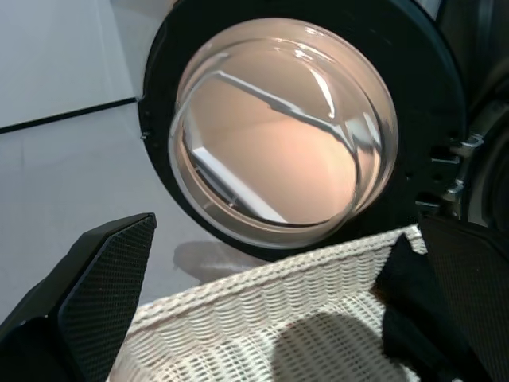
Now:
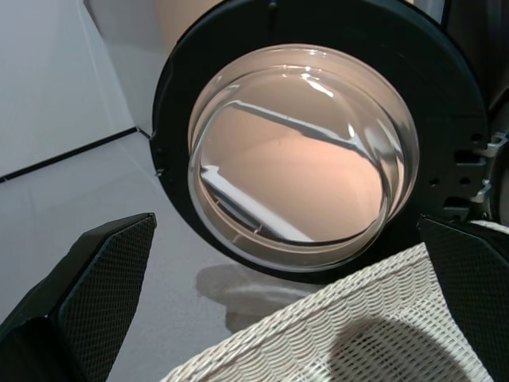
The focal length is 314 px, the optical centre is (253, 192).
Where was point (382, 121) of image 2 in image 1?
[364, 108]
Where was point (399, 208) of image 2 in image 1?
[372, 198]
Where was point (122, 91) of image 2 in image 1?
[126, 58]
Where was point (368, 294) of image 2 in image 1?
[328, 272]
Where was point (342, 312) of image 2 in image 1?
[299, 285]
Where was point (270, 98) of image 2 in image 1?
[258, 70]
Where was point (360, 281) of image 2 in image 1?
[321, 258]
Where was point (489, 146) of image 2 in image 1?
[464, 144]
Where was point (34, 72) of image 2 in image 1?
[37, 26]
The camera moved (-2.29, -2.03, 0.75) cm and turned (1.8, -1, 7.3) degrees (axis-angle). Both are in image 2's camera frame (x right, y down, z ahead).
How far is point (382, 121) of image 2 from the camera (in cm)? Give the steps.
In image 1: (364, 108)
Lens distortion: small
Corrected for the turn = (364, 108) rotated by (-1.8, 1, -7.3) degrees = (358, 104)
Parallax in x = 358 - 382 = -24 px
Pixels from centre = 358 - 253 = 105 px
Depth = (focal length × move right - pixels from centre × move ahead) / parallax = (314 × (-2.29) - 105 × 0.75) / (-24) = (-719.06 - 78.75) / (-24) = -797.81 / (-24) = 33.2 cm
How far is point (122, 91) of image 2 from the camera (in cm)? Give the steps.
In image 1: (126, 58)
Lens distortion: small
Corrected for the turn = (126, 58) rotated by (-1.8, 1, -7.3) degrees = (119, 87)
Parallax in y = 87 - 91 = -4 px, too small to triangulate
Depth ≈ 161.9 cm
